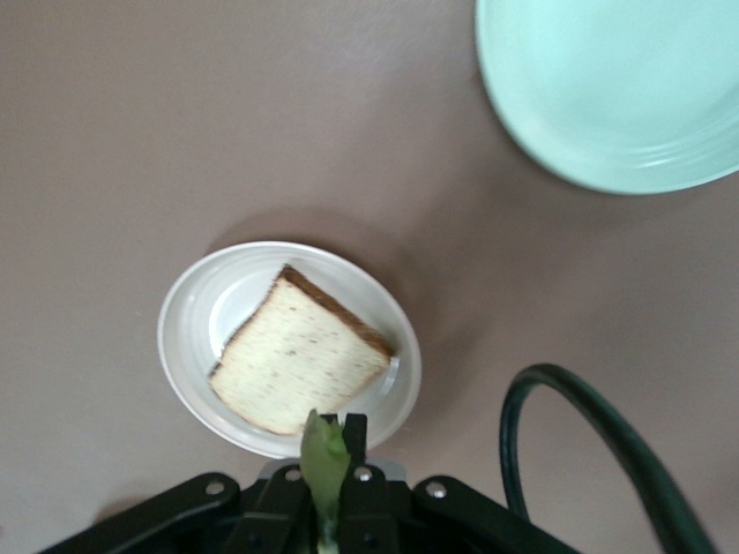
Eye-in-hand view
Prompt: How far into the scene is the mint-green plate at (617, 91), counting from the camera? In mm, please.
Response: I'd say 253 mm.

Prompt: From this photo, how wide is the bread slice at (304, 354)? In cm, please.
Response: Approximately 10.1 cm.

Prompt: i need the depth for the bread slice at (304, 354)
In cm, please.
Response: Depth: 34.2 cm.

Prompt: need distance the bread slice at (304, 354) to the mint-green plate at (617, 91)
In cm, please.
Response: About 26.8 cm, straight-line.

